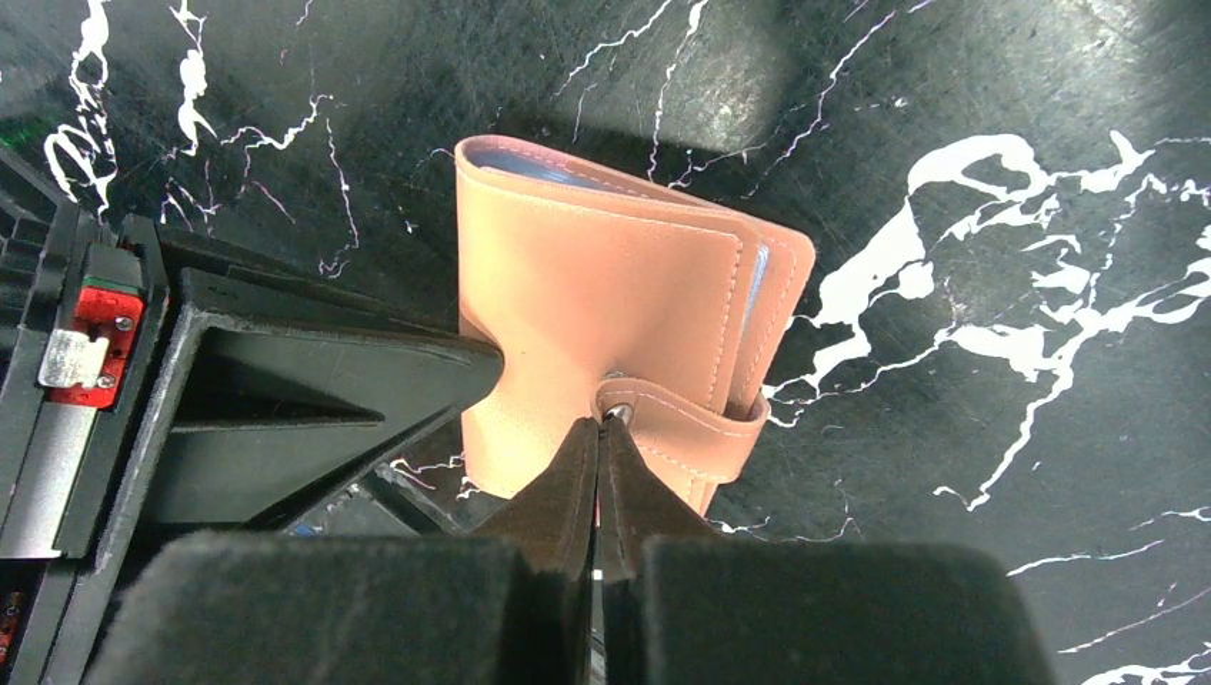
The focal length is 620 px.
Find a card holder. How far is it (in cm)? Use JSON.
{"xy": [633, 284], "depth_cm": 13.3}
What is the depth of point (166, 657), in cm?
3.0
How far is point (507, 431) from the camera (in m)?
0.178
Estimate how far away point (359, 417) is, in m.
0.144
